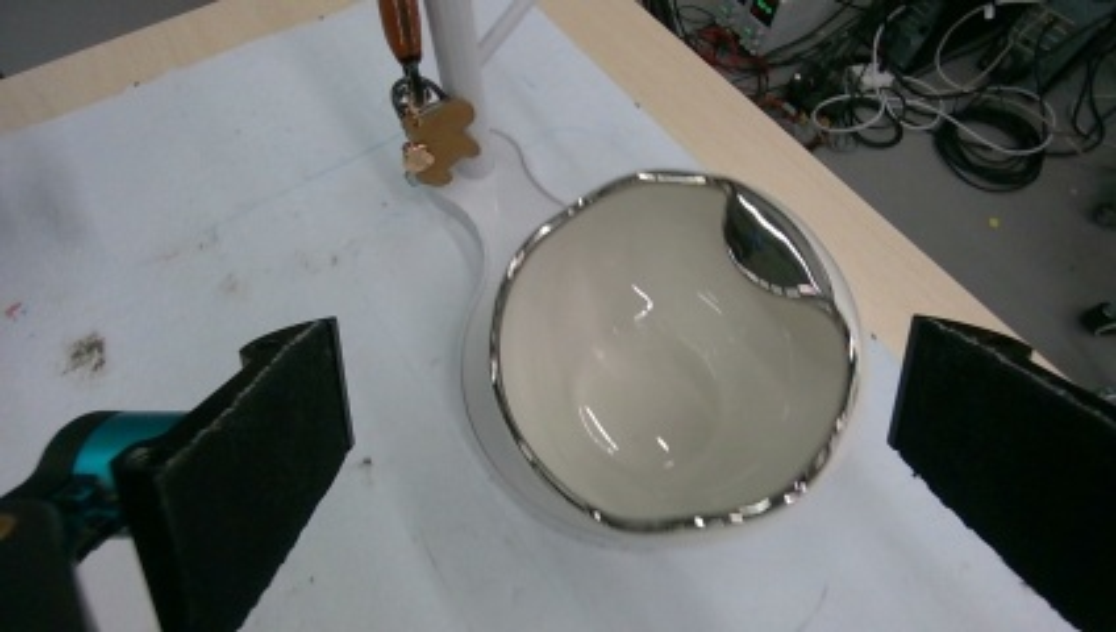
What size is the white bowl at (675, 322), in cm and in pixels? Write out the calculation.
Real size ~ 12.2 cm
Opposite edges: (493, 352), (856, 352)
Apparent size = 856 - 493 = 363 px
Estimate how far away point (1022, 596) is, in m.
0.244
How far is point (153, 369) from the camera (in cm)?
28.2
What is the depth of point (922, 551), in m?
0.250
